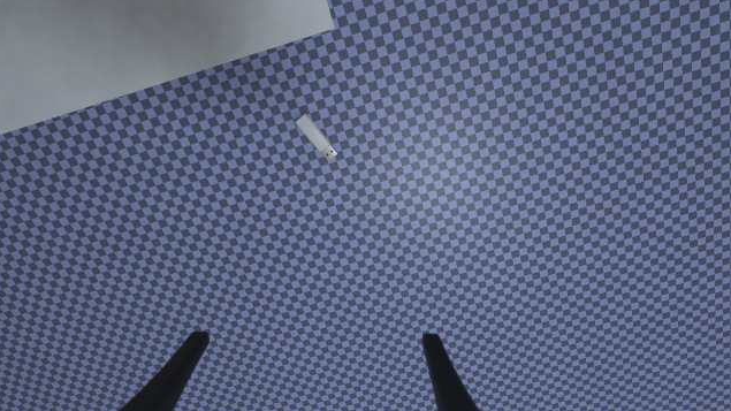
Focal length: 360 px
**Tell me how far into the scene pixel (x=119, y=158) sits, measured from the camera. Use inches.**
Its depth is about 13.8 inches.

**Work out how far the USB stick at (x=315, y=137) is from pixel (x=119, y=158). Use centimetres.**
That's roughly 19.6 centimetres.

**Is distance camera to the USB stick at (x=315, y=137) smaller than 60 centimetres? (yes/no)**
Yes.

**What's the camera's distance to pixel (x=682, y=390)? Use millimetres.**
It's 461 millimetres away.

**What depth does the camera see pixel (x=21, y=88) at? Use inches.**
Depth: 12.9 inches.

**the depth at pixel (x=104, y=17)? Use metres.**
Pixel (x=104, y=17) sits about 0.312 metres away.

